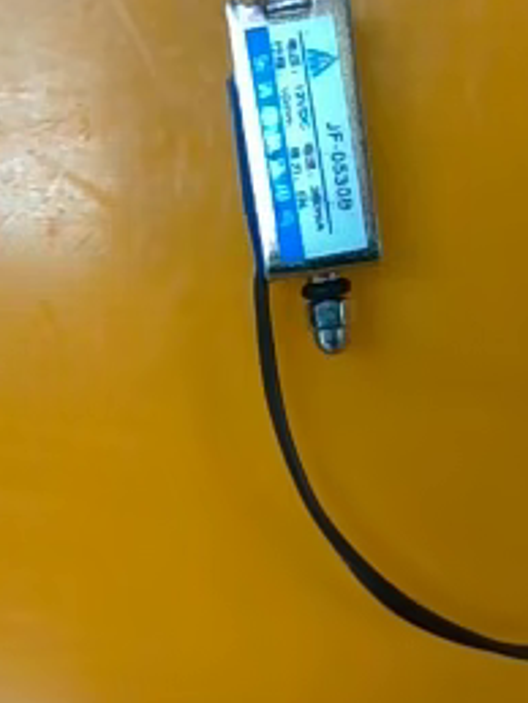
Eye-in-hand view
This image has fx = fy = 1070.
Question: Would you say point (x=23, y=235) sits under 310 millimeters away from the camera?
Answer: yes

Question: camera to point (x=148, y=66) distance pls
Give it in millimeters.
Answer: 133 millimeters

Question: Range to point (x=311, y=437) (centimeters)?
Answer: 14.0 centimeters

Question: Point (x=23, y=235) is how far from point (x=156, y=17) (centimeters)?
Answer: 3.1 centimeters

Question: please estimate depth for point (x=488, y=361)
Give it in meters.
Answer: 0.138 meters

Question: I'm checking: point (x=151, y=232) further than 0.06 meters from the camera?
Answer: yes

